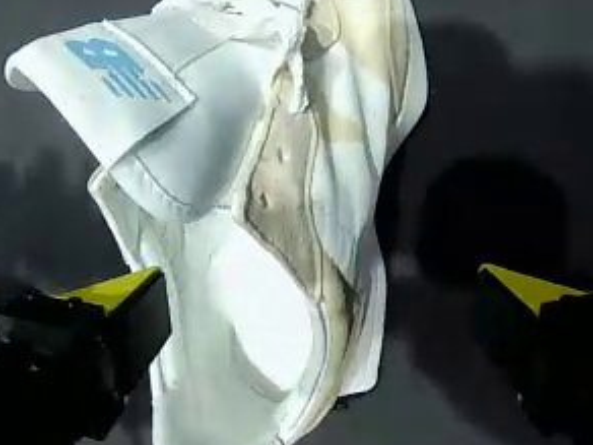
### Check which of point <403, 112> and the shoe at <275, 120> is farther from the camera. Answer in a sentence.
Of point <403, 112> and the shoe at <275, 120>, the one sitting further away is point <403, 112>.

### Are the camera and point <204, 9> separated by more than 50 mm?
Yep

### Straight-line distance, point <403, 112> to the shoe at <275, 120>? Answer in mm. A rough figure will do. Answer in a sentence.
A string stretched from point <403, 112> to the shoe at <275, 120> would measure 84 mm.

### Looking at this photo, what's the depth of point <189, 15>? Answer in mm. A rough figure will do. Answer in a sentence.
The camera depth at point <189, 15> is 121 mm.

